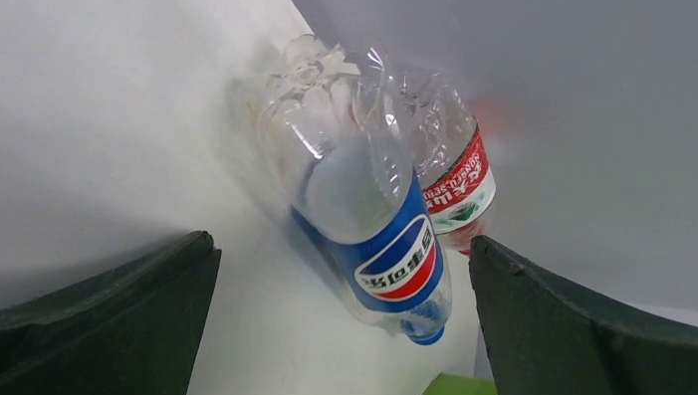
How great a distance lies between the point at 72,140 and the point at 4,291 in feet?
0.132

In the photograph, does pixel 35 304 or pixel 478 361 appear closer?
pixel 35 304

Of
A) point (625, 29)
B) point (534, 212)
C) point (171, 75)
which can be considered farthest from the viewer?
point (534, 212)

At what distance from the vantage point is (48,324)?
7.1 cm

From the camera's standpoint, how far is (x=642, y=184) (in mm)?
308

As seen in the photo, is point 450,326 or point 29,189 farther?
point 450,326

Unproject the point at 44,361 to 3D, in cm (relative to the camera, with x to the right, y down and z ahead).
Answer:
(-4.9, 2.6, 6.9)

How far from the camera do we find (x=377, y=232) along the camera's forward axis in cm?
17.8

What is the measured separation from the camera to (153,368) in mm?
105

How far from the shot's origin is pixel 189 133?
0.150 m

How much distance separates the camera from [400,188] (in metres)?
0.179

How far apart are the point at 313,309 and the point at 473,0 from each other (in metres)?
0.169

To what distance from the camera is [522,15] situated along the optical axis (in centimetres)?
19.3

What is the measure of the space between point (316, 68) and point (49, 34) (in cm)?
8.2

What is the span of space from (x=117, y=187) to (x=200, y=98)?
4.4cm

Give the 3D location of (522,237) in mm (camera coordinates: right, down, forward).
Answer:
(188, 43, 463)

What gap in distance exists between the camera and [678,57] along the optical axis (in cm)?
19.5

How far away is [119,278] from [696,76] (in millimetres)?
255

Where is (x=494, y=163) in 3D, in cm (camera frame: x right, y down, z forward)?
(11.1, -2.6, 32.7)

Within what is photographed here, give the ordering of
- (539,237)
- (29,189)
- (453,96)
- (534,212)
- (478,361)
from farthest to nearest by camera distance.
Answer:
(478,361) → (539,237) → (534,212) → (453,96) → (29,189)

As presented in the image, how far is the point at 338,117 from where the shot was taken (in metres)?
0.164

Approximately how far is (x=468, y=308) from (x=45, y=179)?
0.525 metres

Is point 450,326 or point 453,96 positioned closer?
point 453,96
